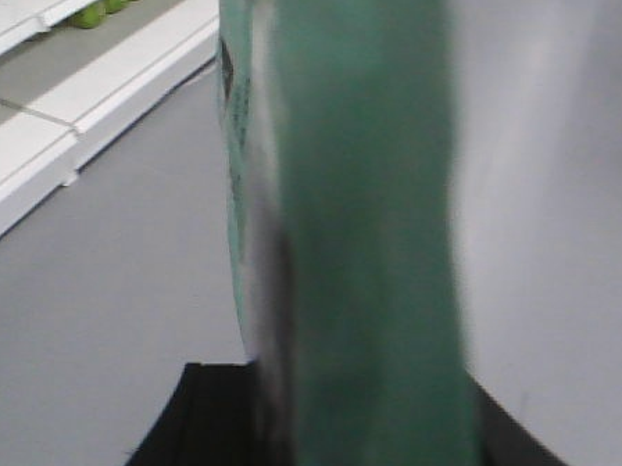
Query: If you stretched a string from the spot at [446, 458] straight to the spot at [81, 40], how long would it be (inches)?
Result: ~72.0 inches
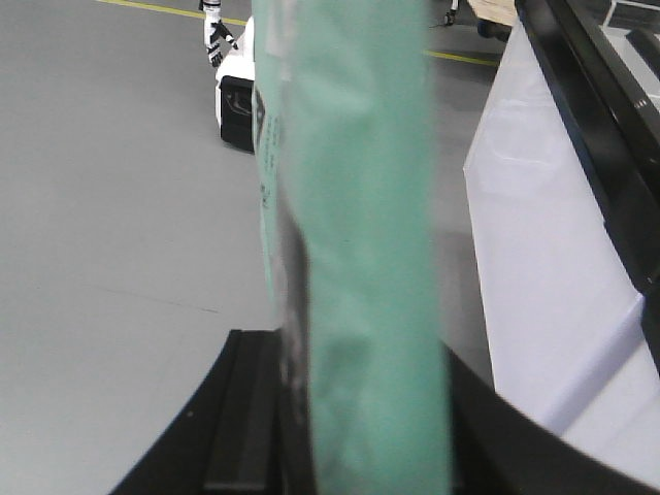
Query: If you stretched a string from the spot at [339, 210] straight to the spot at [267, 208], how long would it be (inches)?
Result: ~2.3 inches
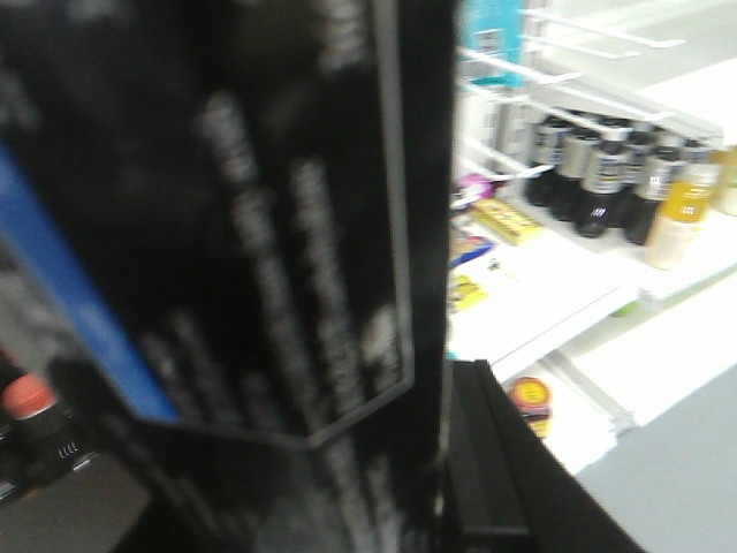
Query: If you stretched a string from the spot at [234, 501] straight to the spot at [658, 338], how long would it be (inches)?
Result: ~41.8 inches
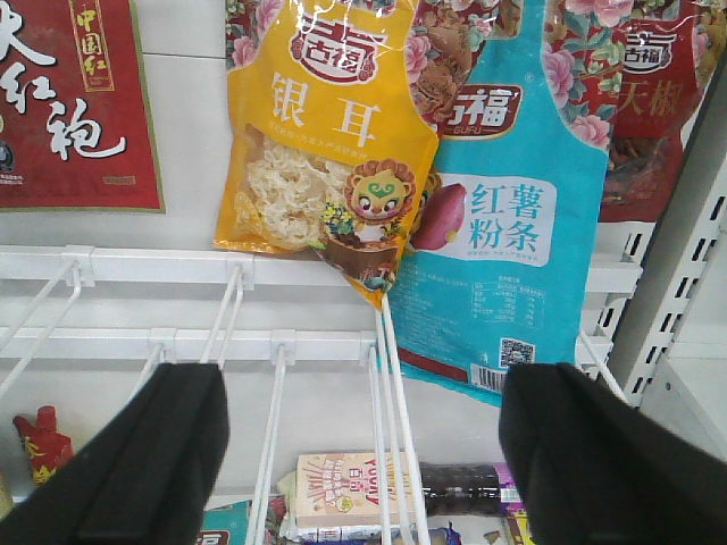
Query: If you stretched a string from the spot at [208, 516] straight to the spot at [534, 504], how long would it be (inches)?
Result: ~25.4 inches
